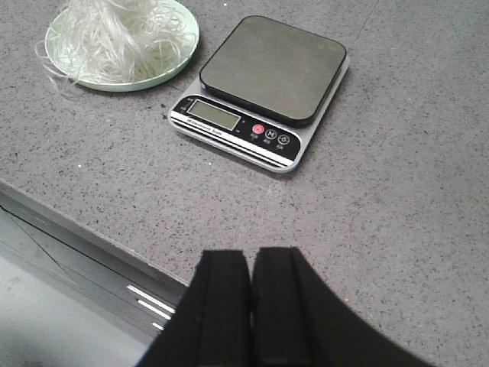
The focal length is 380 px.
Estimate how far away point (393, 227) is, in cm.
35.9
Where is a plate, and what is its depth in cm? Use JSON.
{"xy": [189, 47], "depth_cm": 46.2}
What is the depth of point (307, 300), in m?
0.08
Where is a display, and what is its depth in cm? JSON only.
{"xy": [202, 110], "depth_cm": 40.2}
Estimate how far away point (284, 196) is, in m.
0.37
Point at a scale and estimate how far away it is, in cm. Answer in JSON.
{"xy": [257, 101], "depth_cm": 39.5}
